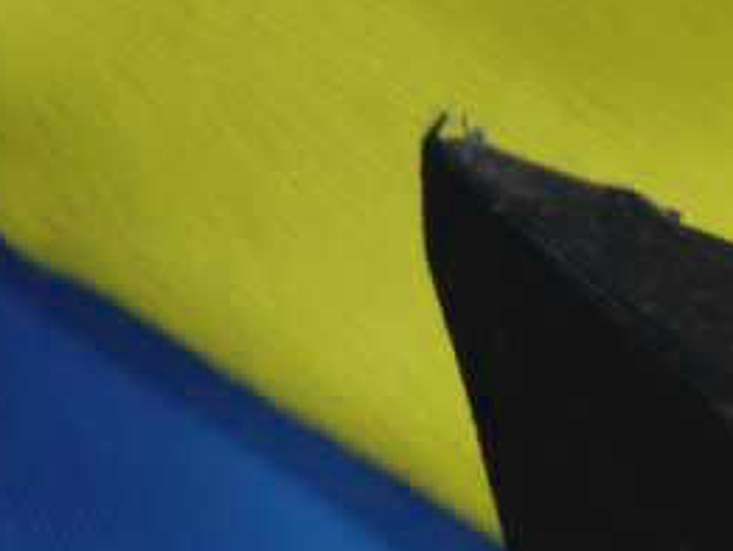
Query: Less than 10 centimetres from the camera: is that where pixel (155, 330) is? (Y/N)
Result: N
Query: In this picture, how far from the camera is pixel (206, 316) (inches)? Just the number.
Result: 7.7
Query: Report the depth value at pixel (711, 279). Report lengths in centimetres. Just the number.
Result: 12.1
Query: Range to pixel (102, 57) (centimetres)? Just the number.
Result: 20.8
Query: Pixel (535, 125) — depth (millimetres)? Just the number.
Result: 213
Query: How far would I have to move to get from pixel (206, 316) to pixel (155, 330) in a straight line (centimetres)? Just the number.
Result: 0.7
